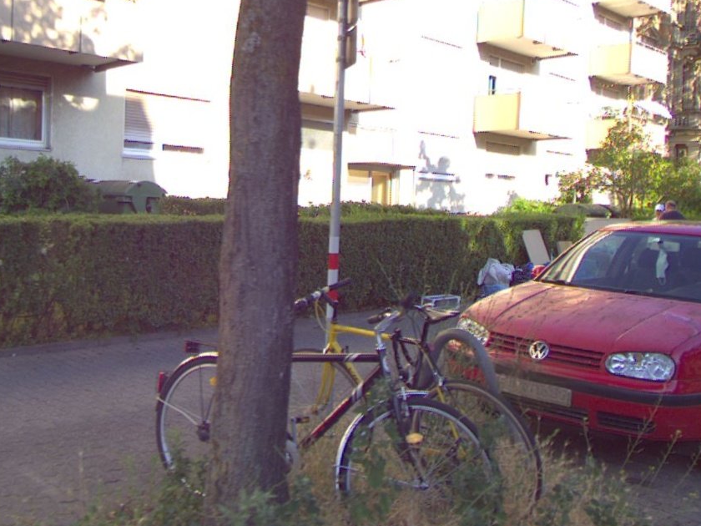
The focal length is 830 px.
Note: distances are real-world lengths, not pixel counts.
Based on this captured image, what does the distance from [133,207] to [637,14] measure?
2922 centimetres

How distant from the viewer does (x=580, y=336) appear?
17.6 feet

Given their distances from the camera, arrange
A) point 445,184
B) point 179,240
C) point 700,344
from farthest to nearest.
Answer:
point 445,184, point 179,240, point 700,344

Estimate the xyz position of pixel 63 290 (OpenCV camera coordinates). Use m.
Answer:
(-2.51, 0.24, 6.99)

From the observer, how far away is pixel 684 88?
4060 centimetres

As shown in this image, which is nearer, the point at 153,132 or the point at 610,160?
the point at 153,132

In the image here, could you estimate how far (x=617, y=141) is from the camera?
2200cm

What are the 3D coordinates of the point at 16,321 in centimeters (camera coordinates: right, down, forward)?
(-309, 54, 732)

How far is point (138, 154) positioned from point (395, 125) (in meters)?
9.17

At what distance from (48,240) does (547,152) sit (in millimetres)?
26094

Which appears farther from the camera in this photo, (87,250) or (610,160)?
(610,160)

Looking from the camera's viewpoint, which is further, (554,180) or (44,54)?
(554,180)

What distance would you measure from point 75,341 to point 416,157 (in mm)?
16601

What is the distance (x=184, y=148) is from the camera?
59.6 ft

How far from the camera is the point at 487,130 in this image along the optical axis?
27845mm

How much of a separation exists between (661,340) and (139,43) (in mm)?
13640

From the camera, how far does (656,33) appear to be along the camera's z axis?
38.2 meters

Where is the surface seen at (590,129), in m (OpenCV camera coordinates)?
(8.83, -4.92, 33.76)

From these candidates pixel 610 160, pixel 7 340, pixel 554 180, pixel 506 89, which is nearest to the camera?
pixel 7 340

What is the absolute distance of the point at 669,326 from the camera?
5274mm

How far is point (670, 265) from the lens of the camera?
288 inches

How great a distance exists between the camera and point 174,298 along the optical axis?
8073 millimetres

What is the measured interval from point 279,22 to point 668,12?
39.8 m
